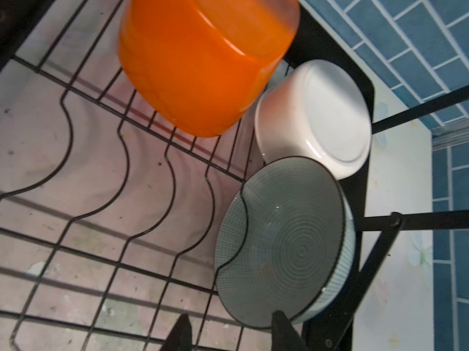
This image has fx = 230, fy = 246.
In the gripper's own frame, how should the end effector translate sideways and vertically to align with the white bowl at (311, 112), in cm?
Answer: Right: 6.7cm, up: 5.6cm
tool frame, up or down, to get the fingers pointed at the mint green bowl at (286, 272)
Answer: Down
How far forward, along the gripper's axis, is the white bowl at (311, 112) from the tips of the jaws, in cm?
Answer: 13.4cm
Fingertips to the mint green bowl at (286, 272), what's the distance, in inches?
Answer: 3.3in
